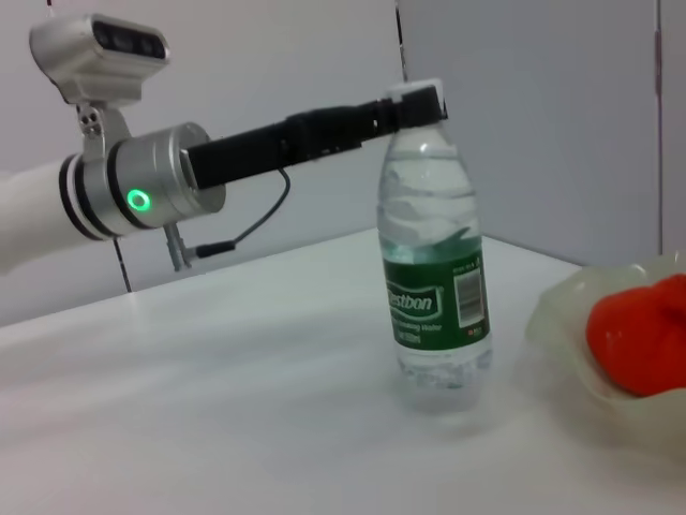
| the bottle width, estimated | 5.8cm |
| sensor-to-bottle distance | 37.2cm |
